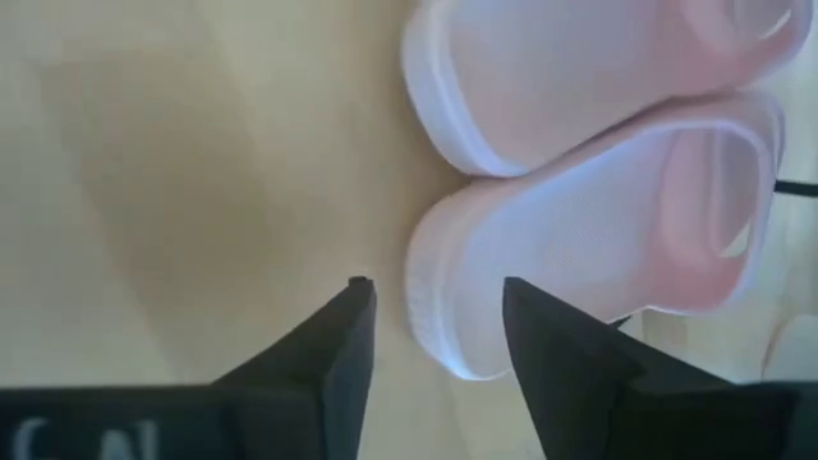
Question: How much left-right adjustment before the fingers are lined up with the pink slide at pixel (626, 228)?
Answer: 10 cm right

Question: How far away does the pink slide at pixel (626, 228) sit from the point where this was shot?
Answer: 22 cm

